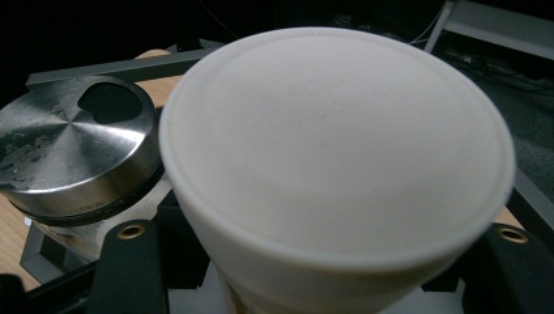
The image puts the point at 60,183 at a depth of 10.2 centimetres.
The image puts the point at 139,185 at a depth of 11.8 centimetres.
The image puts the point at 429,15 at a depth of 172.1 centimetres.
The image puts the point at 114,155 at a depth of 11.2 centimetres.
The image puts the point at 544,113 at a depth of 152.2 centimetres.
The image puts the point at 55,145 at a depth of 11.2 centimetres.
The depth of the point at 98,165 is 10.8 centimetres.
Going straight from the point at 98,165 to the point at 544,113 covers 208.3 centimetres.
